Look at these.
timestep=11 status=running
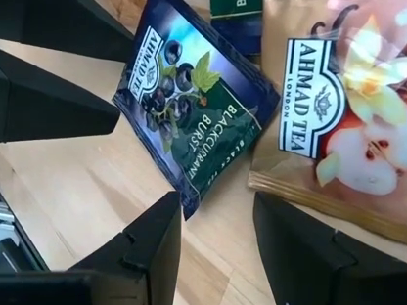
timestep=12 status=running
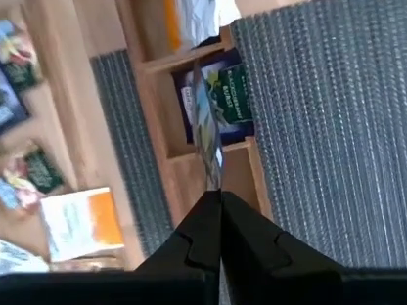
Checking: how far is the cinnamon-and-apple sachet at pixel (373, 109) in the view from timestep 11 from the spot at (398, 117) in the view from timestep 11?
5 mm

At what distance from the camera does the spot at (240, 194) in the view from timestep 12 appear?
292 mm

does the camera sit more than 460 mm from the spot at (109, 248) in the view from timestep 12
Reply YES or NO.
NO

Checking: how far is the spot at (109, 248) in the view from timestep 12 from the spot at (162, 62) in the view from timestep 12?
190 mm

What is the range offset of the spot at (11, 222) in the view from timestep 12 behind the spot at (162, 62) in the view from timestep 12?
74 mm

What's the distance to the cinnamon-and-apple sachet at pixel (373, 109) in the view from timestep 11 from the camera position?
75 mm

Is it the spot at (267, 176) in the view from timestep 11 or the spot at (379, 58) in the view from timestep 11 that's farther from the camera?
the spot at (267, 176) in the view from timestep 11

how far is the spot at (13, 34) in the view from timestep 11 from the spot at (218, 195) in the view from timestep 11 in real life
114 mm

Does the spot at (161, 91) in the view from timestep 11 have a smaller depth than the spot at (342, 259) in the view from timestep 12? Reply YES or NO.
YES

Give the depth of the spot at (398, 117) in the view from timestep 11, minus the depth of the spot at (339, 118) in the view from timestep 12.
-216 mm

